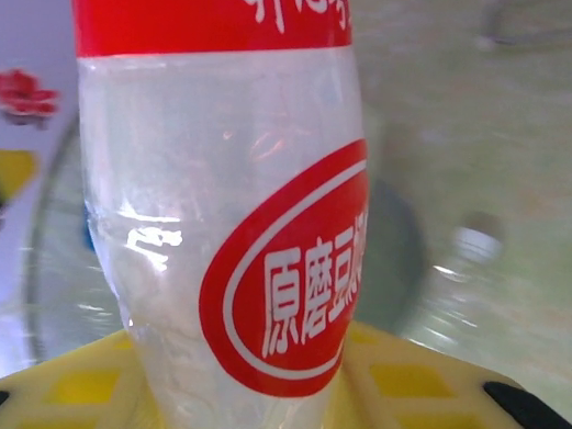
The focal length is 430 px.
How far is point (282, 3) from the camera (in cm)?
6.3
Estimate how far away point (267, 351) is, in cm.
6.4
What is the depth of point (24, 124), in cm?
69.5
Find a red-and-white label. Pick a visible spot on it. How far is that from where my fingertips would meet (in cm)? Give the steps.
Where the fingertips would meet: at (244, 340), depth ≈ 9.3 cm
Red-and-white label: at (279, 293), depth ≈ 6.4 cm
Forward = object depth - fingertip depth = 6.4 - 9.3 = -2.9 cm
Right of the fingertips ≈ 0.5 cm
Down from the fingertips ≈ -1.9 cm
Total distance = sqrt(forward^2 + right^2 + down^2) = sqrt((-2.9)^2 + 0.5^2 + (-1.9)^2) = 3.5 cm
